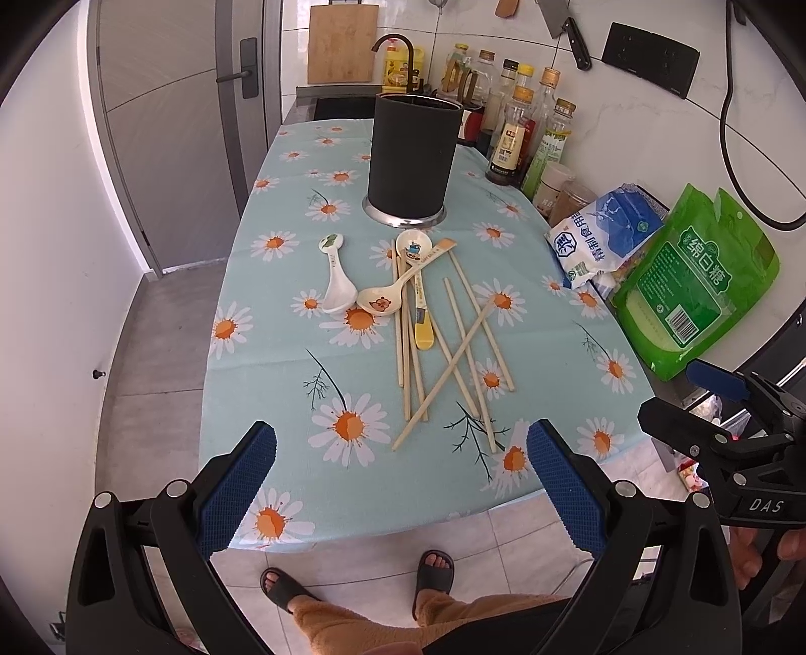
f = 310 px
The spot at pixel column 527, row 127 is 126 mm above the work surface.
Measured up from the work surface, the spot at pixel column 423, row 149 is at 109 mm.
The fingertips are 106 mm off the work surface.
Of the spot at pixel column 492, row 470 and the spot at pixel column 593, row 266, the spot at pixel column 593, row 266 is higher.
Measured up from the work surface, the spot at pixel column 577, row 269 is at 21 mm.
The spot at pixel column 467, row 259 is 0 mm above the work surface.
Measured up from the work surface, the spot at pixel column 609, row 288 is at 17 mm.
